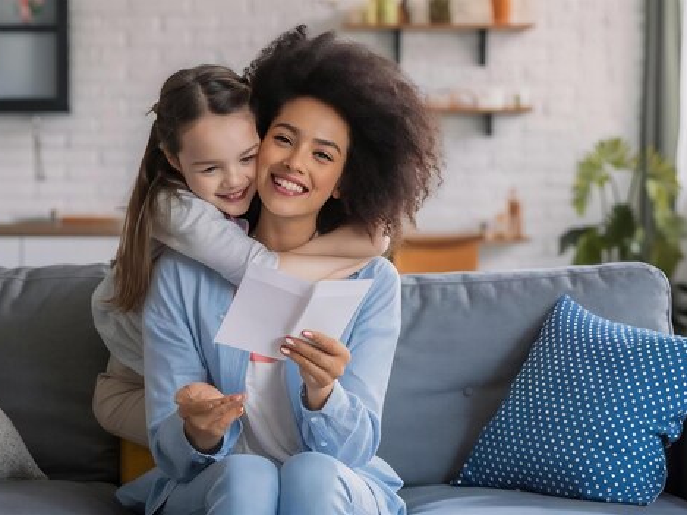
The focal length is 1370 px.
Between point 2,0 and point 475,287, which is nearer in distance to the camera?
point 475,287

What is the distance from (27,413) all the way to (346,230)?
81cm

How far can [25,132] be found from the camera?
671 centimetres

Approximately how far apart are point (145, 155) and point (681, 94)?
4020 millimetres

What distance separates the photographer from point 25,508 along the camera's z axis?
245 cm

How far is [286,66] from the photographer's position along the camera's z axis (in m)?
2.50

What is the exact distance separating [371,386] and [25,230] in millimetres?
3233

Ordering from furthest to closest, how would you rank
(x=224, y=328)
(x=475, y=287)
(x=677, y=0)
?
(x=677, y=0) → (x=475, y=287) → (x=224, y=328)

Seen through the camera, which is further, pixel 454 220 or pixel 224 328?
pixel 454 220

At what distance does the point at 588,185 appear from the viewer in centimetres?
620

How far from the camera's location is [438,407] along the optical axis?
2.89m

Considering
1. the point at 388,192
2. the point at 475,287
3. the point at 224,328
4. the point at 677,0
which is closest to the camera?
the point at 224,328

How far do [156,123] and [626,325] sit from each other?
1083 mm

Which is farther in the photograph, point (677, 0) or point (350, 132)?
point (677, 0)

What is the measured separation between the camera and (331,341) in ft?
7.22

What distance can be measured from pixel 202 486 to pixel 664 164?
13.8 ft

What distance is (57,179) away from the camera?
22.1 ft

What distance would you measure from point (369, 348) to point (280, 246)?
10.3 inches

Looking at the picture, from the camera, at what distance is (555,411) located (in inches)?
108

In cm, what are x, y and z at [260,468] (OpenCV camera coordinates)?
(-14, 34, 223)

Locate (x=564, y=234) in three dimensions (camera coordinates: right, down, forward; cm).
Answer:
(102, -10, 635)

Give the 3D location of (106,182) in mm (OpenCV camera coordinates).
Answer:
(-1174, -373, 6743)

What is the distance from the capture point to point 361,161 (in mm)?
2491
